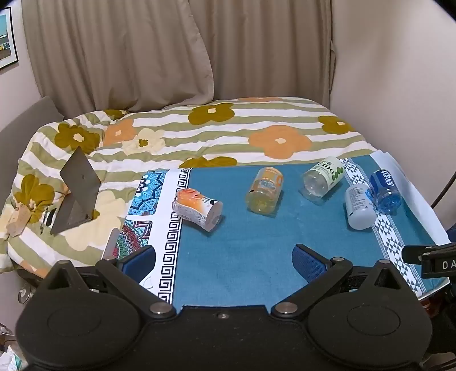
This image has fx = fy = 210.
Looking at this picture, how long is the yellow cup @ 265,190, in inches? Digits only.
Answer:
3.8
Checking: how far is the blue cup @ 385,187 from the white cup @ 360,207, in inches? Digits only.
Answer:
4.3
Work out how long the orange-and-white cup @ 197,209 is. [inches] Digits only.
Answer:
3.6
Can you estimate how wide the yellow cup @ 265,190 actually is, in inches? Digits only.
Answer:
2.3
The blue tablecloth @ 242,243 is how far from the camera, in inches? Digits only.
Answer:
14.8
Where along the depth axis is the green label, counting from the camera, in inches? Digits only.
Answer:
15.5
